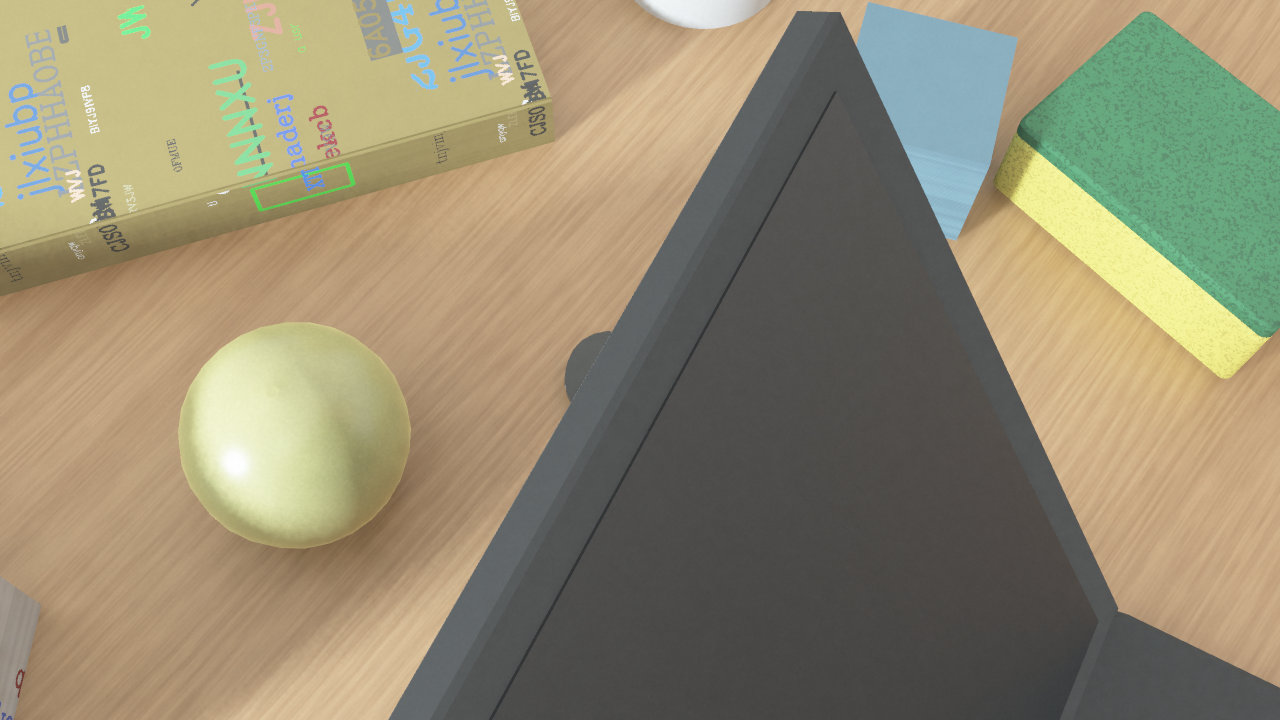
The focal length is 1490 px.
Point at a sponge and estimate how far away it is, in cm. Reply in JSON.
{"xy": [1162, 187], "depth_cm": 40.0}
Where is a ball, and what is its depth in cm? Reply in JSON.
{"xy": [294, 435], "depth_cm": 34.7}
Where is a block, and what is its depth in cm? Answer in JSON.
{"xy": [940, 99], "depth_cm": 40.1}
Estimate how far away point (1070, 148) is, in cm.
40.4
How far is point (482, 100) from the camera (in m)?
0.42
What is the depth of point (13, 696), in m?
0.37
